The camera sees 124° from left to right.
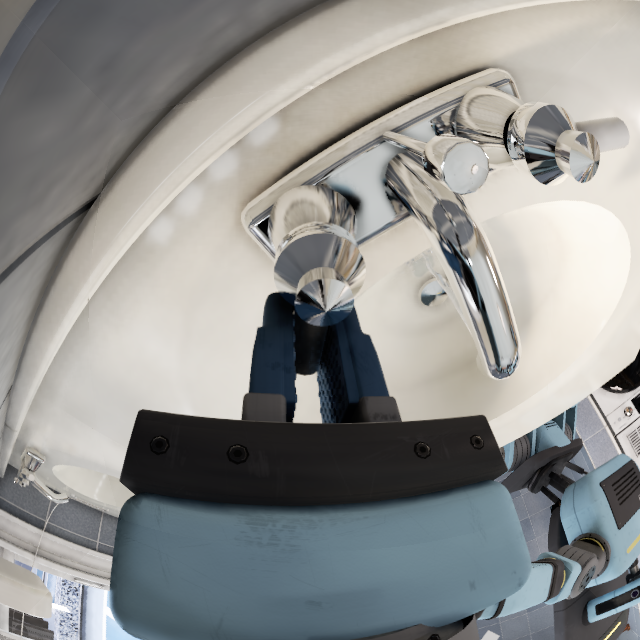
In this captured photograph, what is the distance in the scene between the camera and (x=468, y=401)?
0.364 metres

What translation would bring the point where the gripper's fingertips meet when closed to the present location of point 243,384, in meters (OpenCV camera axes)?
(-0.057, 0.050, 0.105)

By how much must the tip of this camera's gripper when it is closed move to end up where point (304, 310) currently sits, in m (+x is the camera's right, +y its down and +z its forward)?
(0.002, -0.007, -0.043)

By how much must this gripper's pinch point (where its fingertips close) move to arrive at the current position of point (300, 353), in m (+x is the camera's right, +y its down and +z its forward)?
(-0.001, 0.009, -0.016)

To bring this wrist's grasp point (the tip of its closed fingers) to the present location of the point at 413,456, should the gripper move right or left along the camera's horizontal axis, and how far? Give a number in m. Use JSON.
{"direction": "right", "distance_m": 0.029}

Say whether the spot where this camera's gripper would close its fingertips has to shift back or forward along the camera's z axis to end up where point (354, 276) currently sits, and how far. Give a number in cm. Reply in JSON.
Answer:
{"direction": "back", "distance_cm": 3.5}

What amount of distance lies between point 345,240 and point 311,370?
2.19 inches

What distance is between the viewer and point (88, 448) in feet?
1.047

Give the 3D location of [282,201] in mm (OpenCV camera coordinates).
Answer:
(-16, -51, 119)

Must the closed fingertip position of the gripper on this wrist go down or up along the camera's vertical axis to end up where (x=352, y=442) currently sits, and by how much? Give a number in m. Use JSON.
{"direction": "down", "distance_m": 0.024}

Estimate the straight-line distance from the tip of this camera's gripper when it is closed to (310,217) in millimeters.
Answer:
49

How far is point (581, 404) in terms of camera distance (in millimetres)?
1074

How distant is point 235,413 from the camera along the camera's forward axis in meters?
0.265

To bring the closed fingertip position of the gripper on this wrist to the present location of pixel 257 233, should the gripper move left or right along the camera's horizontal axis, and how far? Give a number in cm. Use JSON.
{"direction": "left", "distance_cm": 2.3}

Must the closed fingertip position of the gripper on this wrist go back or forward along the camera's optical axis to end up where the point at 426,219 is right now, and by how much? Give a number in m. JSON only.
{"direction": "back", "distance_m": 0.032}

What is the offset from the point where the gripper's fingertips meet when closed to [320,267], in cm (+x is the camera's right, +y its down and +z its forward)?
(0.7, -2.0, -4.2)

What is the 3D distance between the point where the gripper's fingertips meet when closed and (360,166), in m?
0.076

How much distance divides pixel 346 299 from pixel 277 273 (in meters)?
0.026

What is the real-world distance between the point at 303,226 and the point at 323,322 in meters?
0.034

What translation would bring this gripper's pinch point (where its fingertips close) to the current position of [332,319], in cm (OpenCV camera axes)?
(1.0, -0.4, -4.0)
